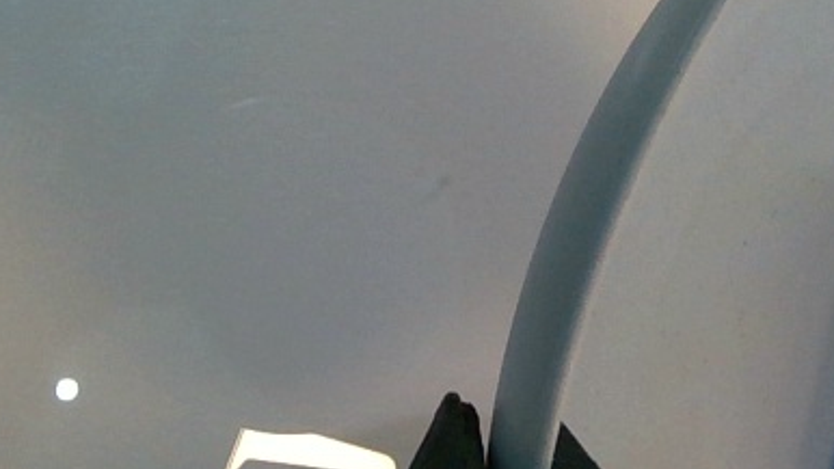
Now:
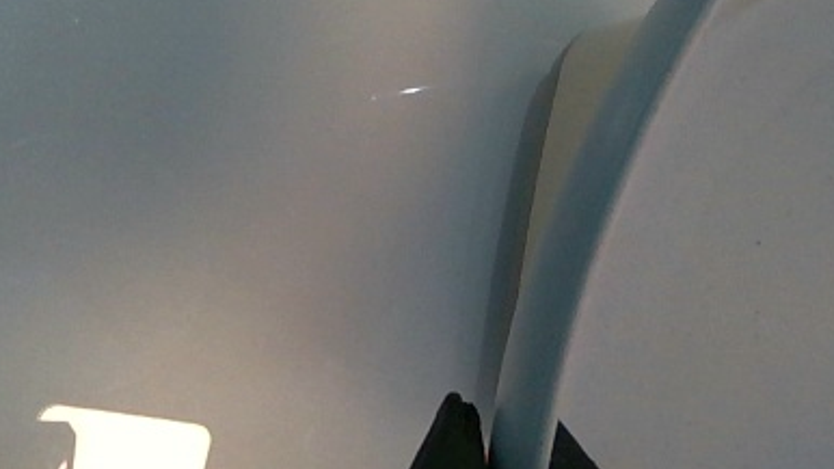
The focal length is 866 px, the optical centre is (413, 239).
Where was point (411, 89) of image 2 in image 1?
out of view
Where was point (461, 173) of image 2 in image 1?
out of view
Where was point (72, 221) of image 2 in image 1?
hidden
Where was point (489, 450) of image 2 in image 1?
on the gripper
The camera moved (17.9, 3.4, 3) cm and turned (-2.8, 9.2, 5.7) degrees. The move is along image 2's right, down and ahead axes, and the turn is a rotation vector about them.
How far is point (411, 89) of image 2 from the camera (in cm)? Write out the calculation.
Match in image 1: out of view, so can't triangulate
Depth by eye: about 43.7 cm
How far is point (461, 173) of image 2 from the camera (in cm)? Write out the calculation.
Match in image 1: out of view, so can't triangulate
Depth by eye: about 45.2 cm
